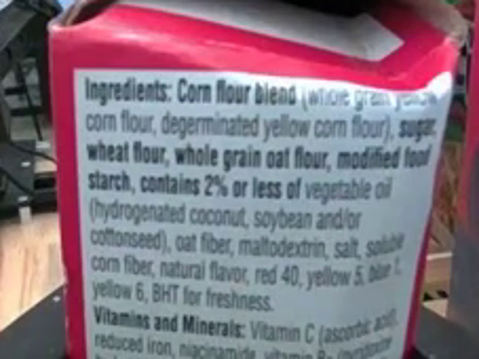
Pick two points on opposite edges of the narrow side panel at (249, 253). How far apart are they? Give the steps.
True span ~ 3.7 cm
Edges: (64, 253), (423, 253)
Apparent span = 423 - 64 = 359 px
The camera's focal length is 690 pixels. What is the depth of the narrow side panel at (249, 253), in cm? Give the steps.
Distance = focal length * true span / apparent span = 690 * 3.7 / 359 = 7.1 cm
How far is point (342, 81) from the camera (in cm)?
6.2
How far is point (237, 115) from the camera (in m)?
0.063
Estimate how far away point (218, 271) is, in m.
0.069
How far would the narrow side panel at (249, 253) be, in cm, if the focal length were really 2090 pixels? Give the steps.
Distance = focal length * true span / apparent span = 2090 * 3.7 / 359 = 21.5 cm
